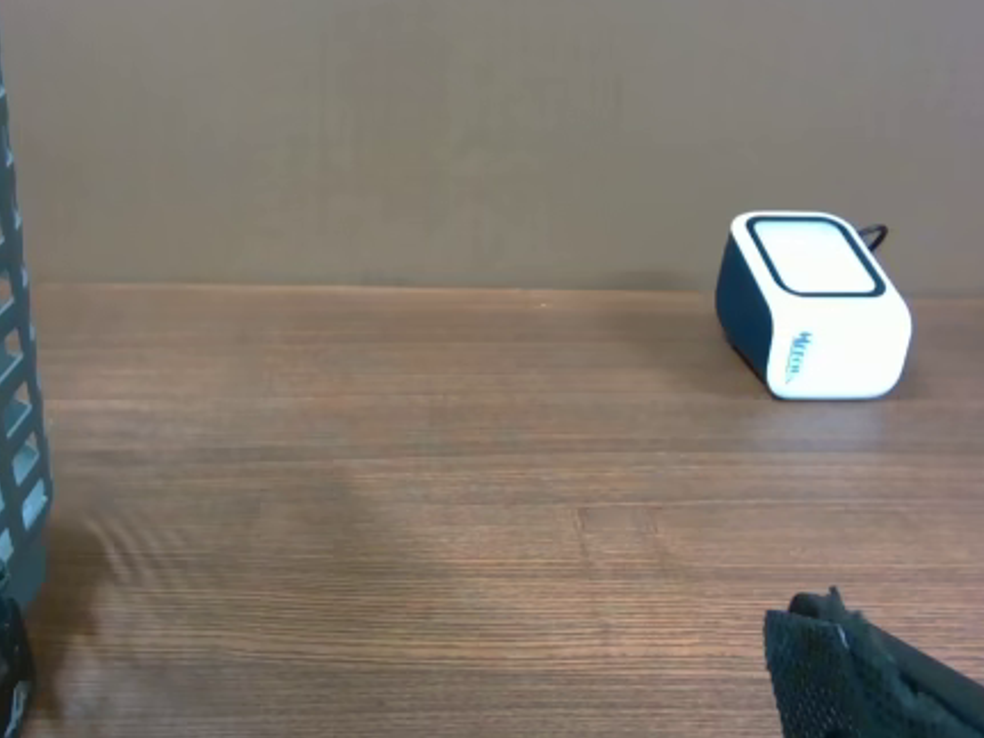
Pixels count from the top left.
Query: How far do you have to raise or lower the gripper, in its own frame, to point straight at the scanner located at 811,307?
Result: Down by 0.091 metres.
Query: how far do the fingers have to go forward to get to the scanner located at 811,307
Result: ~0.357 metres.
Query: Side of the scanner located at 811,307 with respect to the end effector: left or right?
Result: Right.
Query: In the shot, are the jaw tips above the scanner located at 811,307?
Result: No.
